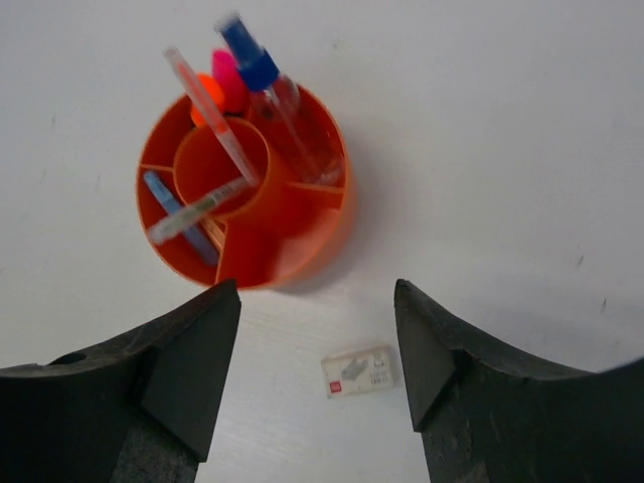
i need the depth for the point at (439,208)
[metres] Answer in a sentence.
Relative to the camera, the point at (439,208) sits at a depth of 0.325m.
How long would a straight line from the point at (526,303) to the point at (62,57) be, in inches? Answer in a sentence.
The vector from the point at (526,303) to the point at (62,57) has a length of 19.9in.
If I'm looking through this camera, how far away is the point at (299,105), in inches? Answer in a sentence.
Measured from the camera, the point at (299,105) is 10.0in away.
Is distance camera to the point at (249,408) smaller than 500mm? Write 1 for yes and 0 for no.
1
